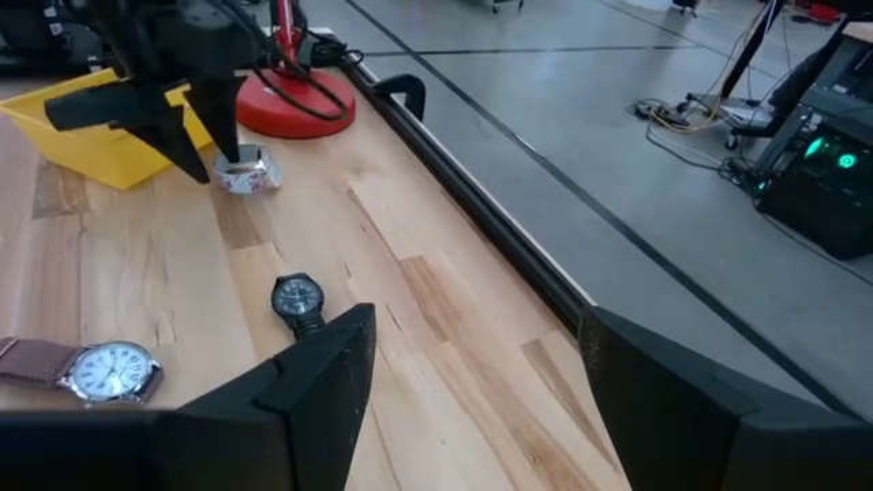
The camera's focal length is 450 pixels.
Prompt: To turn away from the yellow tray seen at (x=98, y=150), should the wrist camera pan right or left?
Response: right

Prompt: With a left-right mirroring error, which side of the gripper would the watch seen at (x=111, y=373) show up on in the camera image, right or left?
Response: right

